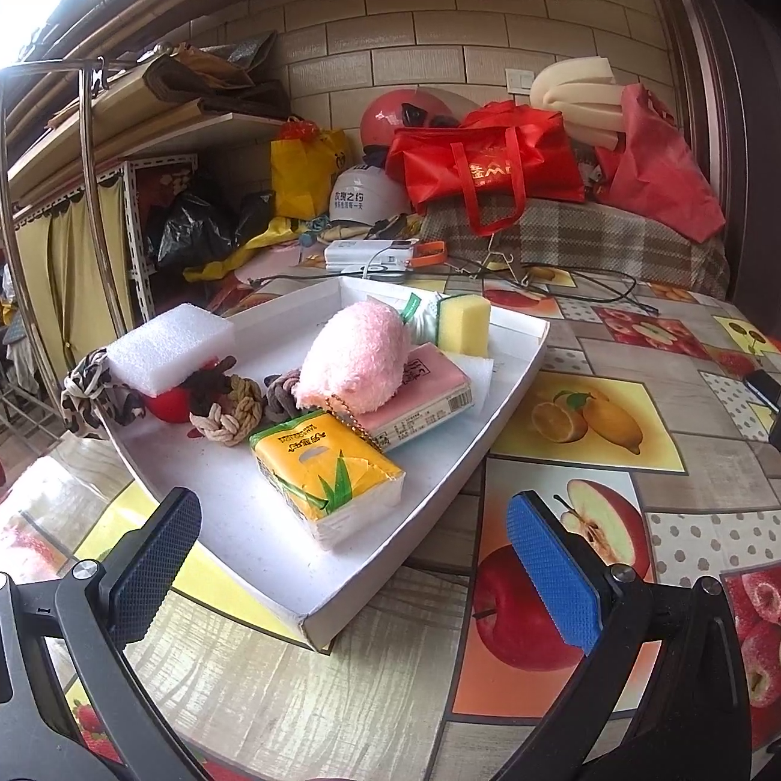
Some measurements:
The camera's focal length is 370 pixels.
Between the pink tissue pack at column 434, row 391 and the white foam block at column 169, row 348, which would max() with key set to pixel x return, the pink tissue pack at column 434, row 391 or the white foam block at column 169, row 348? The pink tissue pack.
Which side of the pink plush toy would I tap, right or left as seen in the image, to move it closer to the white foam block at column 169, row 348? Right.
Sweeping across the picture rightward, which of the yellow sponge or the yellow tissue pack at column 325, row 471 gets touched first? The yellow tissue pack.
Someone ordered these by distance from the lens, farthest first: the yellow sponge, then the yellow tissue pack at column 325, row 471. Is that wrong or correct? Correct.
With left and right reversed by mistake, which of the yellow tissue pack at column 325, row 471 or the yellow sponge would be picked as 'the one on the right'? The yellow tissue pack.
